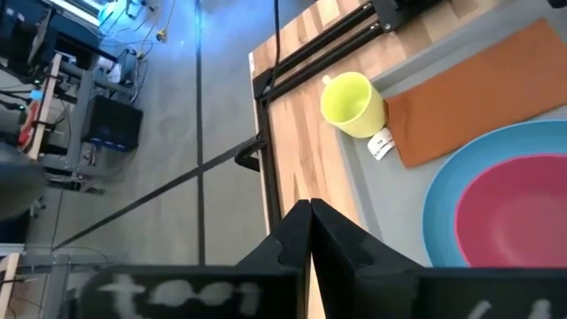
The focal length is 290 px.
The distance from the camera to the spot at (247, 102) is 220.1 centimetres.
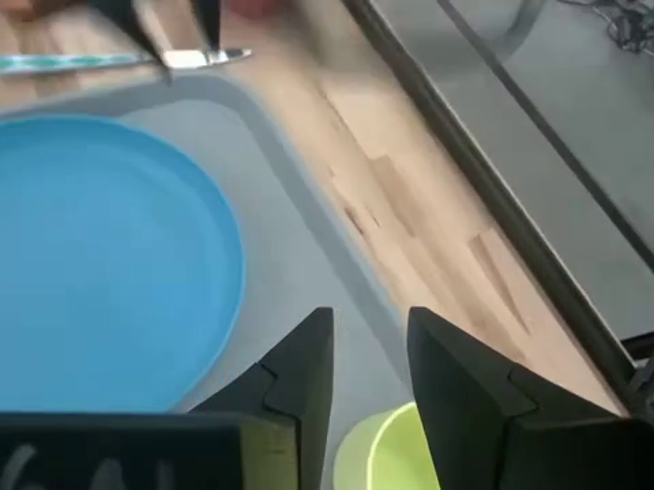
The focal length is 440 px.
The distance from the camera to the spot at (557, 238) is 167.9 centimetres.
